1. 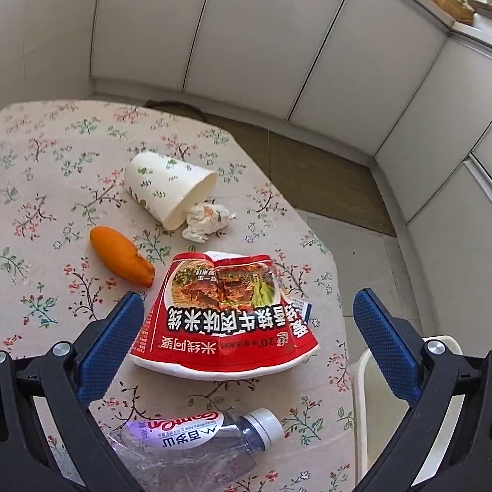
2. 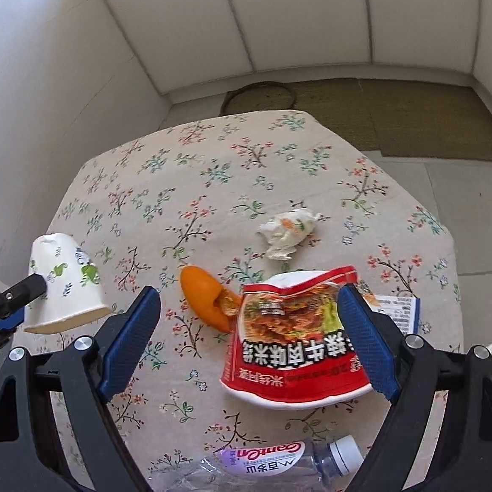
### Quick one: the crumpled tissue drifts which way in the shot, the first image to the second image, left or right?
right

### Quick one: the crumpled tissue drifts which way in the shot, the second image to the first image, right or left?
left

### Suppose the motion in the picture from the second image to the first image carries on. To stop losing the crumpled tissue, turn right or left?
left

